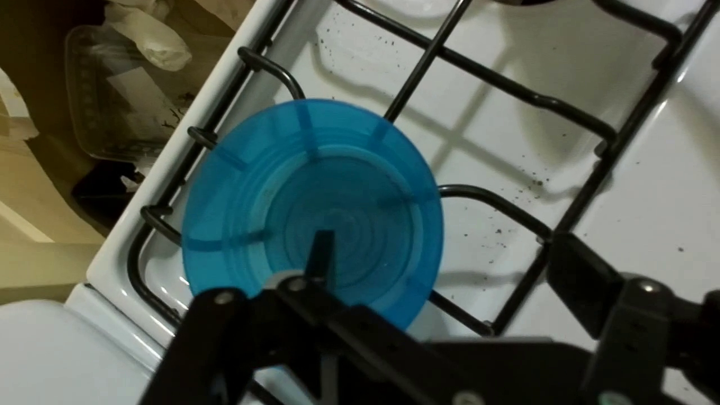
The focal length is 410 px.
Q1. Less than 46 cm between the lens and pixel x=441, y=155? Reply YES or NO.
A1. YES

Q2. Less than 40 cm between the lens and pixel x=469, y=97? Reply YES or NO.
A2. YES

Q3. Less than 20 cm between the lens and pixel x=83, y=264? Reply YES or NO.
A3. NO

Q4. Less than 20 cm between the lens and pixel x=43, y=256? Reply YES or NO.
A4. NO

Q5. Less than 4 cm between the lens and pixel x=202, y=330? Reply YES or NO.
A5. NO

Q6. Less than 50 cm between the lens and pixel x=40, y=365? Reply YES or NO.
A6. YES

